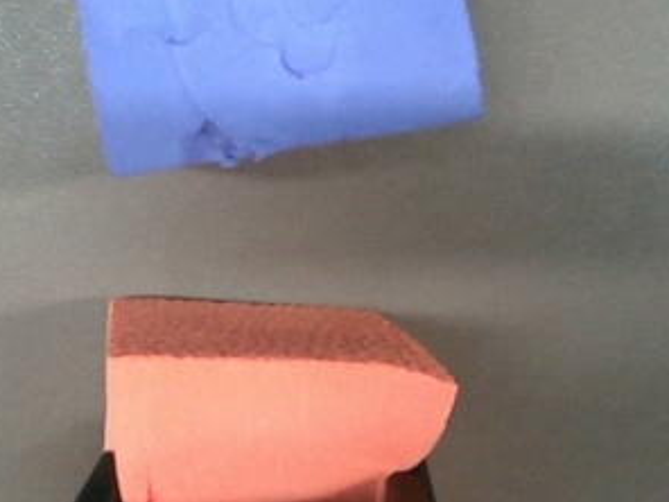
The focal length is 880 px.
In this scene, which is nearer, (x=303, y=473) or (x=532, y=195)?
(x=303, y=473)

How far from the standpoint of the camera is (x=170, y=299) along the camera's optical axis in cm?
19.6

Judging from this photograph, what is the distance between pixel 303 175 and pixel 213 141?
0.206ft

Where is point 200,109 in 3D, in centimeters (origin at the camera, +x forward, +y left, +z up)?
(13.5, 2.1, 2.2)

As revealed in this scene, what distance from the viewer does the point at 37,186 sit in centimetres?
19.3

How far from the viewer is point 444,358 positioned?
206mm

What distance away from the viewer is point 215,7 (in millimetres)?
134

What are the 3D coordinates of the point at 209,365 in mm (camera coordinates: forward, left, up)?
(142, 20, -18)

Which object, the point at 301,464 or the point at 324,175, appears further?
the point at 324,175

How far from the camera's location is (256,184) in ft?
0.647

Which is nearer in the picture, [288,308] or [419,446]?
[419,446]

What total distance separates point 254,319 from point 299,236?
0.027 meters

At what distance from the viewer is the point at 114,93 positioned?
134 millimetres

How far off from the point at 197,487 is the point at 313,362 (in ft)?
0.090

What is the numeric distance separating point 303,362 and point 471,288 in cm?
7.0

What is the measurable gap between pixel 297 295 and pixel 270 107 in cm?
7.3

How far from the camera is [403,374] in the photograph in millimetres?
147

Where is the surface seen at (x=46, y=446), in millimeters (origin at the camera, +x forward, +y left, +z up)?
(201, 66, -45)

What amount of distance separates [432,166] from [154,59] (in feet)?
0.274

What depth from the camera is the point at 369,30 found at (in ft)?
0.449

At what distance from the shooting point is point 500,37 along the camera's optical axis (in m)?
0.197
